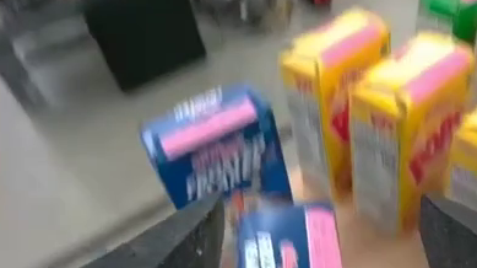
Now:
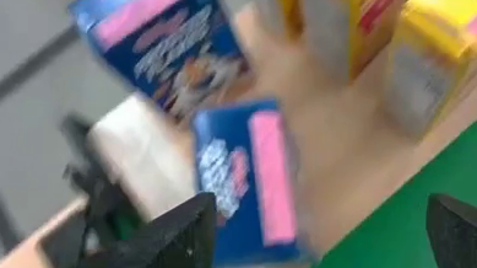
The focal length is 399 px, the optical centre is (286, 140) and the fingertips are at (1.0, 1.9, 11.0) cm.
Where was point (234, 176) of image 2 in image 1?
out of view
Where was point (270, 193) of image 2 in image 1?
out of view
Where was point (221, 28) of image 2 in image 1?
[274, 163]
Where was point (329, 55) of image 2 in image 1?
[378, 207]
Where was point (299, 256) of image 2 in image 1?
out of view
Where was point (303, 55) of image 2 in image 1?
[350, 215]
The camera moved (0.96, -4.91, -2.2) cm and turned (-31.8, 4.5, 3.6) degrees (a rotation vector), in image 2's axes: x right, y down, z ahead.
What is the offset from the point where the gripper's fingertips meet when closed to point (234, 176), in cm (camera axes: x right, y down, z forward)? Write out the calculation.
Match in image 1: out of view, so can't triangulate
Depth ≈ 16.6 cm
Right of the camera = (x − centre x) × depth / focal length = (234 − 286) × 16.6 / 399 = -2.2 cm
Down from the camera = (y − centre y) × depth / focal length = (176 − 140) × 16.6 / 399 = 1.5 cm
From the fingertips = (right, down, depth) − fingertips = (-2.2, 1.5, 16.6) − (1.0, 1.9, 11.0) = (-3.2, -0.4, 5.6) cm
Between the fingers? no
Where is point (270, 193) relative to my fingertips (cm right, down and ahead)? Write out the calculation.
Match in image 1: out of view, so can't triangulate
Depth ≈ 16.3 cm
Right of the camera = (x − centre x) × depth / focal length = (270 − 286) × 16.3 / 399 = -0.7 cm
Down from the camera = (y − centre y) × depth / focal length = (193 − 140) × 16.3 / 399 = 2.2 cm
From the fingertips = (right, down, depth) − fingertips = (-0.7, 2.2, 16.3) − (1.0, 1.9, 11.0) = (-1.7, 0.3, 5.3) cm
Between the fingers? no
